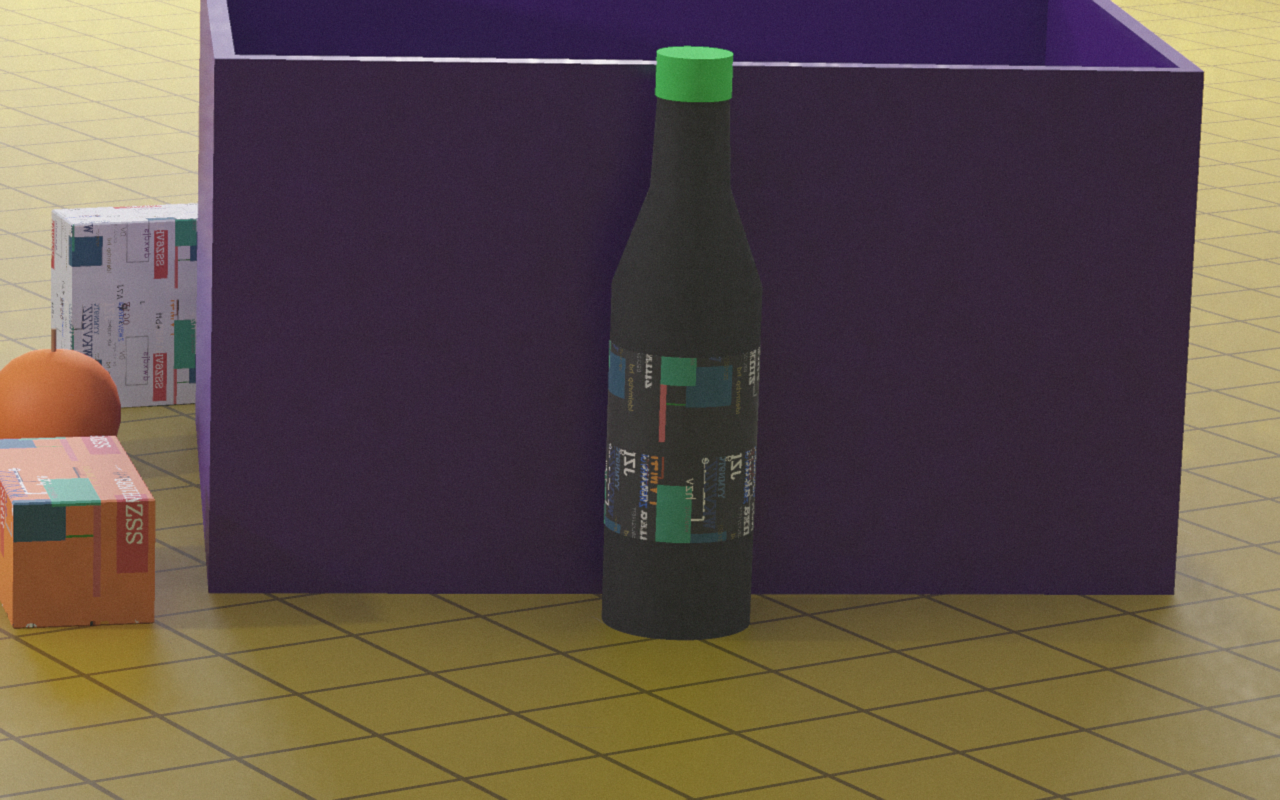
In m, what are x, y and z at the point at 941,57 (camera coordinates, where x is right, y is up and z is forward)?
(0.140, 0.159, 2.260)

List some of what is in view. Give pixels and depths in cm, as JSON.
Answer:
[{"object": "box", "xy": [75, 534], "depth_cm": 191.8}]

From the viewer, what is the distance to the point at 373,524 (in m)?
1.981

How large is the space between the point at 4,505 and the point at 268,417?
0.113 m

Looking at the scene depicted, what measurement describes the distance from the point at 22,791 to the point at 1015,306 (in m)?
0.491

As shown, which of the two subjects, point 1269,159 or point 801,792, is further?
point 1269,159

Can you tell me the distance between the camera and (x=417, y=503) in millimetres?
1981

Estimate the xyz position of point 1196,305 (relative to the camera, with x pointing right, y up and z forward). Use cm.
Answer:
(29.6, 5.0, 259.4)

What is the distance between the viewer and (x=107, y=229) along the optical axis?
7.433 feet

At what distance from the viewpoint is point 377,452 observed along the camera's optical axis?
77.74 inches

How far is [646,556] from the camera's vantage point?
1930mm

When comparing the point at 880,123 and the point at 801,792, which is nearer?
the point at 801,792

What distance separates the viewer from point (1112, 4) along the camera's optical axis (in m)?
2.147

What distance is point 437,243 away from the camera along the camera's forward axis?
1957 mm

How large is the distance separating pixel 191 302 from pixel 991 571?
0.465 metres

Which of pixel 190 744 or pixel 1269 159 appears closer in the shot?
pixel 190 744

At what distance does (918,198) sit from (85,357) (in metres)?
0.407

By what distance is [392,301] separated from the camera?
196.1 centimetres
